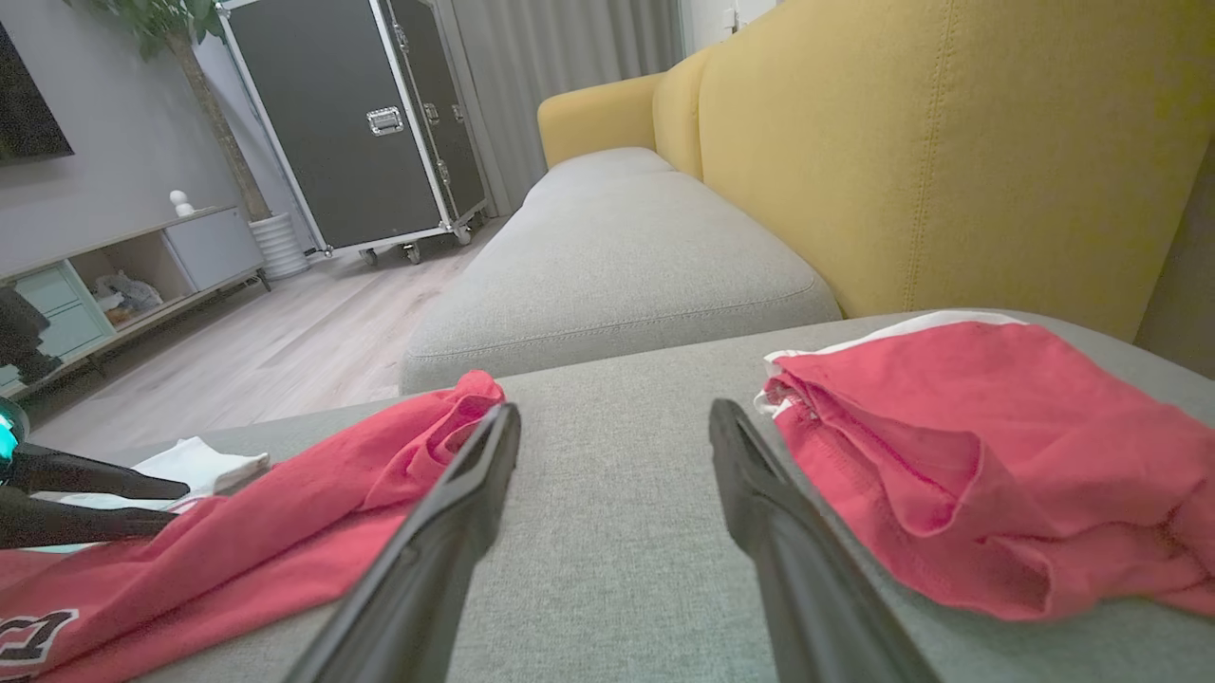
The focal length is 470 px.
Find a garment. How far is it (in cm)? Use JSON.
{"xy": [120, 608], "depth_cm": 18.1}
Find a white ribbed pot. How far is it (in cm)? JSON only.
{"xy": [271, 230], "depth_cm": 271.3}
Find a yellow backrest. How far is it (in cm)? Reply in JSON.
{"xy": [955, 140], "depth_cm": 40.5}
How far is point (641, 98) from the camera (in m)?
2.33
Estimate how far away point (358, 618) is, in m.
0.06
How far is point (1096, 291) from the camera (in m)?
0.46
